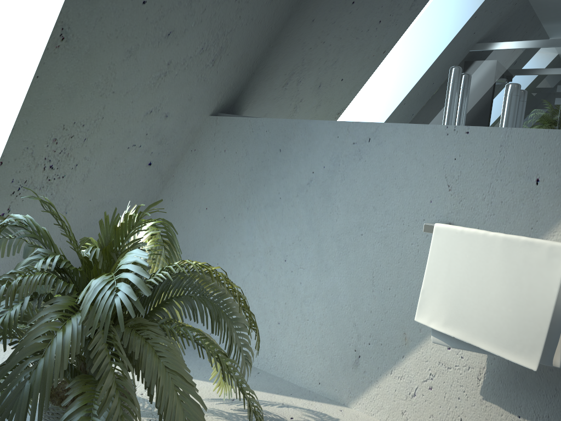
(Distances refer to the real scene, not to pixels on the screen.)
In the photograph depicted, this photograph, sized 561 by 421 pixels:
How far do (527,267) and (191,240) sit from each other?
1710 mm

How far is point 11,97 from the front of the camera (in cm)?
190

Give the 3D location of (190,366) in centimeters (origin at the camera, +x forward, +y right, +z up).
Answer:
(236, -43, -76)

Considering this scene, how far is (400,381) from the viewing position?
1.97m

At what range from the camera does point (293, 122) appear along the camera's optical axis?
7.37 feet

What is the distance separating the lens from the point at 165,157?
260 centimetres

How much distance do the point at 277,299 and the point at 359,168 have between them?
2.47 feet

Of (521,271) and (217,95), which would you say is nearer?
(521,271)

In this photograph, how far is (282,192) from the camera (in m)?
2.29

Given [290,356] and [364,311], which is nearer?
[364,311]

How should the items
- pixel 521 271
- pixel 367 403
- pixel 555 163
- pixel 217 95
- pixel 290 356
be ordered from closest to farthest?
pixel 521 271
pixel 555 163
pixel 367 403
pixel 290 356
pixel 217 95

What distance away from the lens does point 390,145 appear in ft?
6.46

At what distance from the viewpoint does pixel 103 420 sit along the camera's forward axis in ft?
3.50

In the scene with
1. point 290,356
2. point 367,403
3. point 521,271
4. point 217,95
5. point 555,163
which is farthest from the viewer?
point 217,95

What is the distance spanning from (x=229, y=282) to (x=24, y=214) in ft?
4.37

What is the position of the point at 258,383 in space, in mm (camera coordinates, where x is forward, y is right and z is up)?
(2244, -102, -801)

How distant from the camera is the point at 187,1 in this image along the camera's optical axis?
196 cm

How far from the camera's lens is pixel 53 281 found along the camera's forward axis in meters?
1.24

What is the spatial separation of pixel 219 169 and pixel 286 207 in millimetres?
464

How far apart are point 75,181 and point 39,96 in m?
0.54

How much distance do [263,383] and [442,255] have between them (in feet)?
3.56

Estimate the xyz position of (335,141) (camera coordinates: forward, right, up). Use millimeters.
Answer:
(2120, 238, 300)

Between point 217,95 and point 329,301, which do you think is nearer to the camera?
point 329,301
